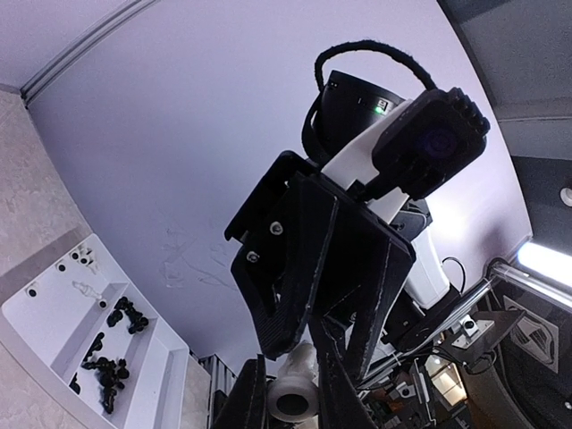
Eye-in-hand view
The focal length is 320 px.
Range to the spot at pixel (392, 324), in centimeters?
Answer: 47.1 cm
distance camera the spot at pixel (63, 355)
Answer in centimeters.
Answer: 27.7 cm
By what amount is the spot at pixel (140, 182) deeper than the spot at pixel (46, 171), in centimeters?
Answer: 14.0 cm
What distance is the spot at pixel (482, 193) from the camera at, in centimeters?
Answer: 71.6 cm
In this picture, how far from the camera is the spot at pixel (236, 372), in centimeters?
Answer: 70.1 cm
